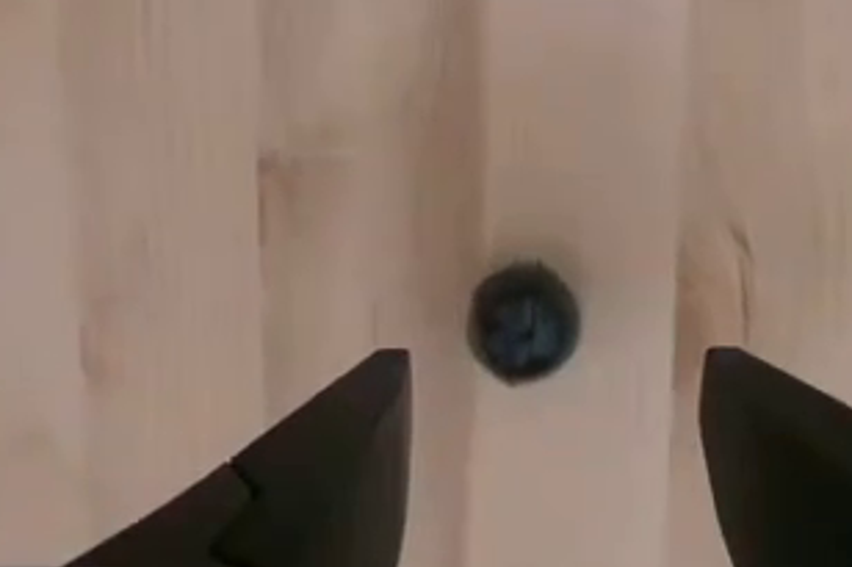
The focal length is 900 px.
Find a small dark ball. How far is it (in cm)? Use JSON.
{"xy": [526, 305], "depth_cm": 17.8}
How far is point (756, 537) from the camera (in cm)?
9.1
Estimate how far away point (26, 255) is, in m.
0.20
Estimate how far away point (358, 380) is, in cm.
9.5
